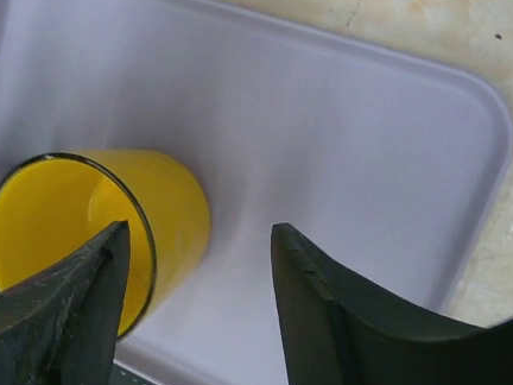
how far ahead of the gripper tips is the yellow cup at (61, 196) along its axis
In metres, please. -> 0.069 metres ahead.
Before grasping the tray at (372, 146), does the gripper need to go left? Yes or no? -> No.
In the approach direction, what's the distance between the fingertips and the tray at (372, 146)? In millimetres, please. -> 82 millimetres more.
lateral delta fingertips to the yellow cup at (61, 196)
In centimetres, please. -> Roughly 7.7 centimetres to the left.
